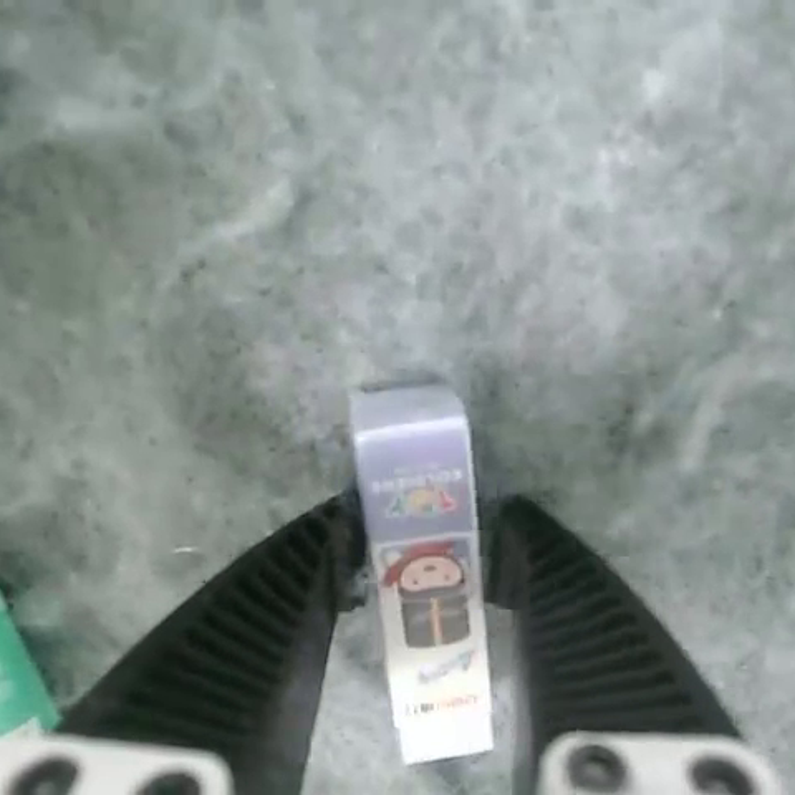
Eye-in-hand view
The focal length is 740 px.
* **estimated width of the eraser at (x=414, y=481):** 0.017 m
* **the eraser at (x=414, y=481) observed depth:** 0.112 m
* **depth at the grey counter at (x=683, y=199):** 0.107 m
